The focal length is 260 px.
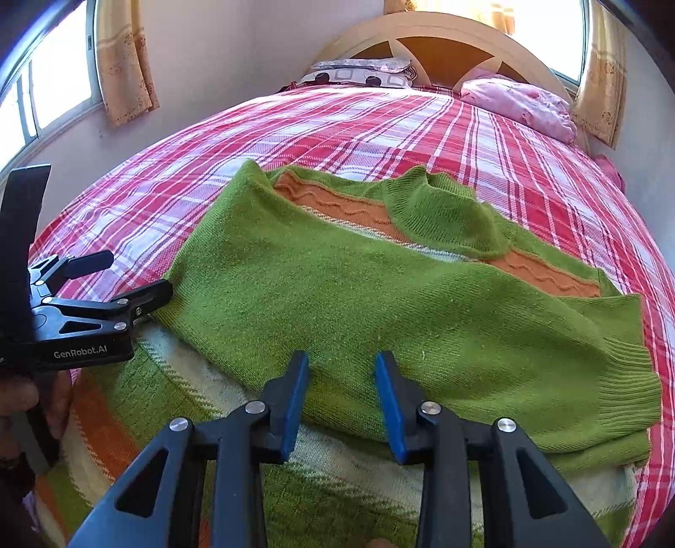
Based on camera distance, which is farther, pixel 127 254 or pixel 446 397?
pixel 127 254

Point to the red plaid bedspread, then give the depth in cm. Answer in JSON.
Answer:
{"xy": [380, 126], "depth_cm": 41.3}

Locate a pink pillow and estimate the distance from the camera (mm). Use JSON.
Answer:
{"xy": [519, 106], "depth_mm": 665}

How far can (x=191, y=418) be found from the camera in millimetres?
102

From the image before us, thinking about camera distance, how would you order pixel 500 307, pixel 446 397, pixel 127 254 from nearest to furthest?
1. pixel 446 397
2. pixel 500 307
3. pixel 127 254

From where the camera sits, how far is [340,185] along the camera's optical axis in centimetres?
23.8

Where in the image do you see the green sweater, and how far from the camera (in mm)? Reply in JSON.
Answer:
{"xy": [380, 303], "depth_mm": 135}

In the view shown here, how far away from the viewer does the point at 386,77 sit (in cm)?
93.6

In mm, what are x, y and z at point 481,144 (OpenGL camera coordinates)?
(267, 275, -378)

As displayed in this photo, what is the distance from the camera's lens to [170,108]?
102.6 centimetres

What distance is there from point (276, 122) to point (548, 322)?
0.573 m

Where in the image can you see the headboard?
(442,38)

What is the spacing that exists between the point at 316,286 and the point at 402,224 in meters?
0.095

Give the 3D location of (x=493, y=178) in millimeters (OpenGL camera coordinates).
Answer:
(197, 143, -267)

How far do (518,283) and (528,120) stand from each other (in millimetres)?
1089

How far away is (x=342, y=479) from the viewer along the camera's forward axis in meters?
0.083

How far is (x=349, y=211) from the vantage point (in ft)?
0.699

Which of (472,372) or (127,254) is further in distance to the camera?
(127,254)

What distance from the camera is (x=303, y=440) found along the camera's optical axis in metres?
0.096

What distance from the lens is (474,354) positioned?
113 mm

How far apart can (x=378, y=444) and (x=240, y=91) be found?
219.3 centimetres

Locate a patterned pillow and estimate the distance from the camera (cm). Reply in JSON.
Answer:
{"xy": [358, 71], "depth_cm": 96.0}
